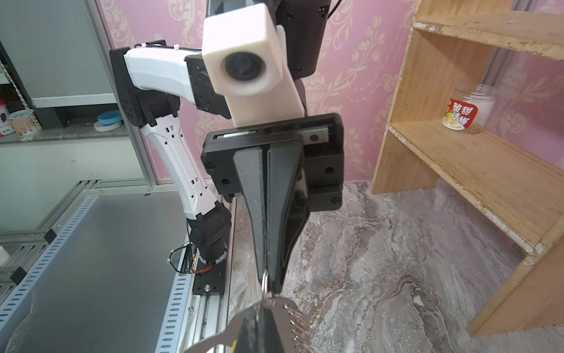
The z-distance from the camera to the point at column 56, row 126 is 0.814 m.
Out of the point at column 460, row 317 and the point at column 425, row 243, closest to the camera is the point at column 460, row 317.
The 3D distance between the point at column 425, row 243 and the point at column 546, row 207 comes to 0.250 m.
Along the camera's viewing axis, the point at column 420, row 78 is 0.614 m out.
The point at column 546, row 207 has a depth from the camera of 0.430 m.
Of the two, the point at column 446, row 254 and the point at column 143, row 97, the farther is the point at column 446, row 254.
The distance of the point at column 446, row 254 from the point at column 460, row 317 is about 0.147 m.
